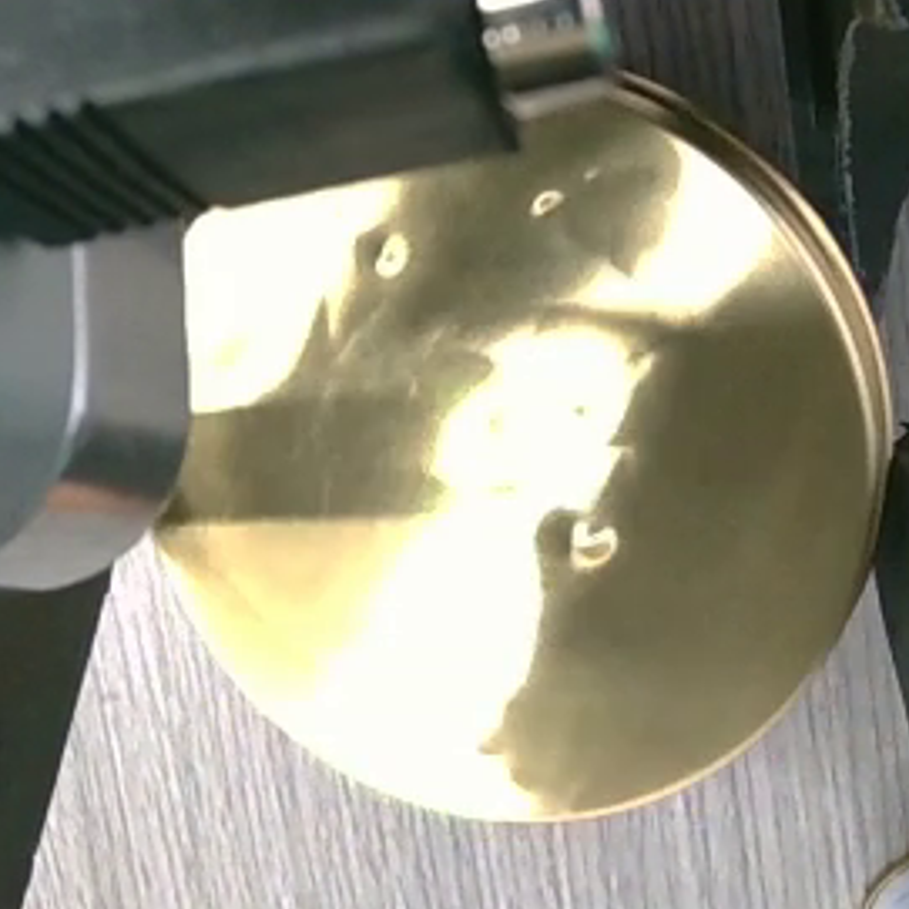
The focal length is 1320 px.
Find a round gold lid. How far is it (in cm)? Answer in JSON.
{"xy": [521, 524], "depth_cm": 13.7}
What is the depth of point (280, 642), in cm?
14.7
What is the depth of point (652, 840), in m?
0.220
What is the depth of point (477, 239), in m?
0.132
